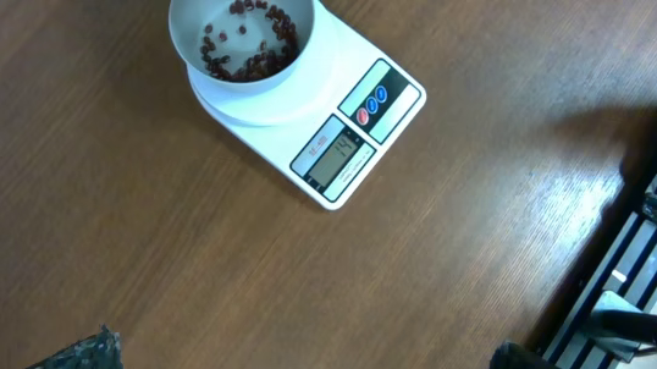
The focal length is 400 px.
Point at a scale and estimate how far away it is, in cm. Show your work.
Location: (323, 124)
Edge pixels: (254, 151), (352, 29)
Apparent size = sqrt((352 - 254)**2 + (151 - 29)**2) = 156 px
Real size ~ 15.4 cm
Depth = focal length * real size / apparent size = 400 * 15.4 / 156 = 39.5 cm
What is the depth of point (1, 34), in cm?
41.4
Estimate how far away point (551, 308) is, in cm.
37.9
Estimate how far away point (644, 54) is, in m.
0.410
